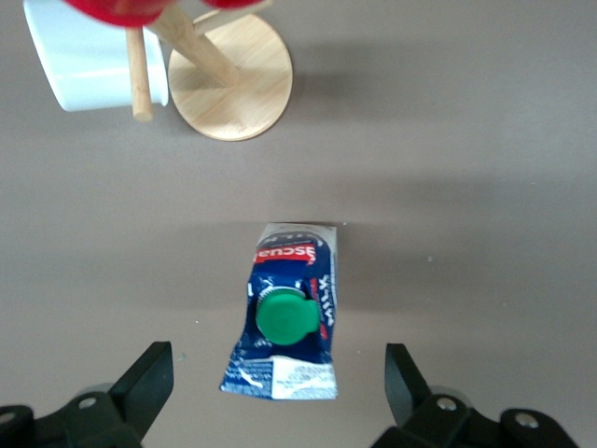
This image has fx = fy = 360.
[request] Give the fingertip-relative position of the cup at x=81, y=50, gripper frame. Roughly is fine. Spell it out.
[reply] left one hundred eighteen millimetres, up one hundred sixty-one millimetres, forward fifty-nine millimetres
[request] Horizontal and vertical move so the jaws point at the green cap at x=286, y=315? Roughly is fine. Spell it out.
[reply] right two millimetres, up nine millimetres
